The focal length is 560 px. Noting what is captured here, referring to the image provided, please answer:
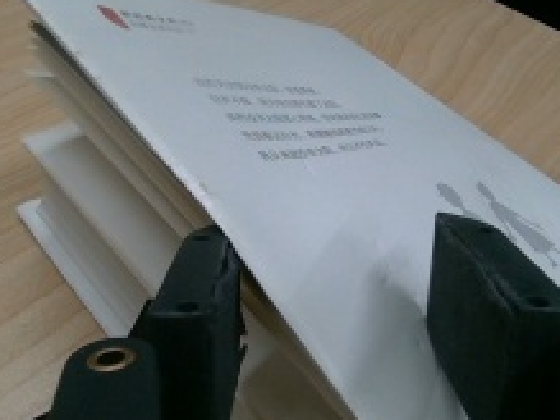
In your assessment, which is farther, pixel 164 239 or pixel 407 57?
pixel 407 57

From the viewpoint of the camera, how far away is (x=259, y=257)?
0.094 meters

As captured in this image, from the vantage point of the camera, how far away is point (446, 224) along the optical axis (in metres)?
0.096

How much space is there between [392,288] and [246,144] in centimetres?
4.7

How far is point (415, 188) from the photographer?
0.537ft

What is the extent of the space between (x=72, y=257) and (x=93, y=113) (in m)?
0.060

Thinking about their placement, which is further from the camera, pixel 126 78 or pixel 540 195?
pixel 540 195

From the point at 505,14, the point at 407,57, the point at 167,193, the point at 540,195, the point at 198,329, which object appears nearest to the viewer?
the point at 198,329

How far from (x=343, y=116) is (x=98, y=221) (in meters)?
0.083

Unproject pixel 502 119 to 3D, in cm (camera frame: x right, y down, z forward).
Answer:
(12.0, -4.9, 30.0)

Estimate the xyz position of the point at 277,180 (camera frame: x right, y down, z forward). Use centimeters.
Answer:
(-0.1, -0.6, 12.1)

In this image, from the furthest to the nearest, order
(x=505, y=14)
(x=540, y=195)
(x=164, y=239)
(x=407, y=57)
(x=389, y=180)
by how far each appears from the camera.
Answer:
(x=505, y=14), (x=407, y=57), (x=540, y=195), (x=389, y=180), (x=164, y=239)

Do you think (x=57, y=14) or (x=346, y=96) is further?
(x=346, y=96)

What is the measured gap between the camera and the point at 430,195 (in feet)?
0.536

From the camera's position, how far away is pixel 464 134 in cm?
21.4

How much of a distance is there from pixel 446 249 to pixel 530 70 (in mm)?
305

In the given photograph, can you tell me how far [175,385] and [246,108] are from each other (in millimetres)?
90

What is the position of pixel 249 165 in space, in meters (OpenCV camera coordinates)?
(-0.007, -0.009, 0.119)

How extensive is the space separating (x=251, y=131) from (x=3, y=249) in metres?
0.094

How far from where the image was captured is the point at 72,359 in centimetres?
6.7

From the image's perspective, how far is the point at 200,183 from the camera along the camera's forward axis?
0.330 feet

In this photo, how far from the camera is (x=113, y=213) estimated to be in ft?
0.479

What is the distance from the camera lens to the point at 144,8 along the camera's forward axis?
17.1 centimetres
